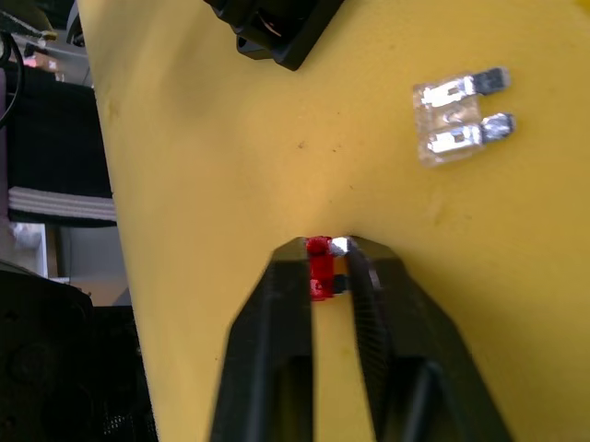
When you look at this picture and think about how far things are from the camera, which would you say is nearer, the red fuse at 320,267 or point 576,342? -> point 576,342
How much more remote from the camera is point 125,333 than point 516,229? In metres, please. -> 0.231 m
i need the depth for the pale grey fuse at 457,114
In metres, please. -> 0.078 m
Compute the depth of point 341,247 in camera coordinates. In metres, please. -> 0.101 m
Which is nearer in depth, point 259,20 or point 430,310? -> point 430,310
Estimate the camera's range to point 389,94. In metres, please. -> 0.092 m
